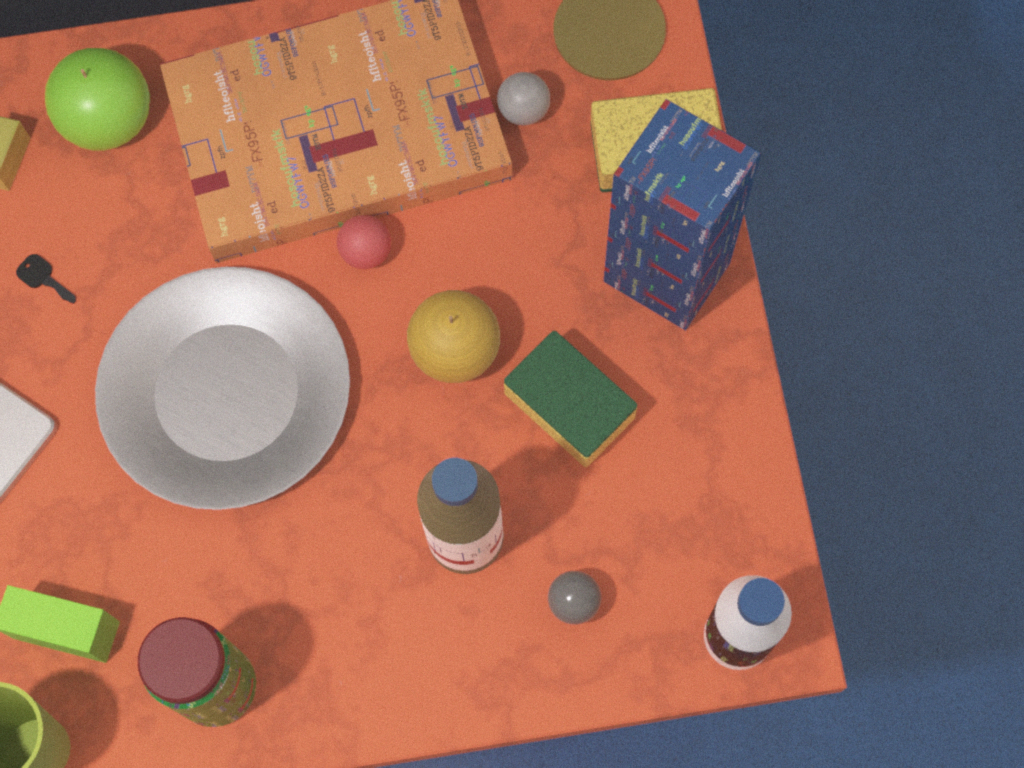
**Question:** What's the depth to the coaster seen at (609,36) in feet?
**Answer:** 5 ft.

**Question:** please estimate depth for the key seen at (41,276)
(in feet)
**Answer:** 4 ft.

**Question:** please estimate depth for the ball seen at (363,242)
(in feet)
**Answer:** 4 ft.

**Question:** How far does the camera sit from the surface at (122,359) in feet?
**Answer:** 4 ft.

